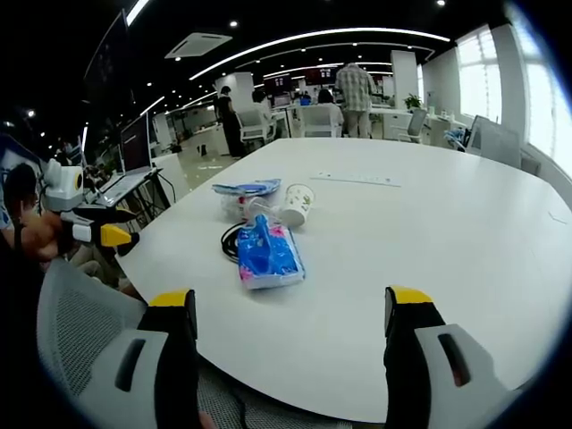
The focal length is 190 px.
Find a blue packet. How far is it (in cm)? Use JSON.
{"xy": [269, 258], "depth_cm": 29.0}
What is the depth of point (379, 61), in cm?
392.8
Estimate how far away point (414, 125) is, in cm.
186.0
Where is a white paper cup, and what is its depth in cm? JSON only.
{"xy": [300, 197], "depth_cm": 40.5}
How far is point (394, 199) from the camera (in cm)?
43.5
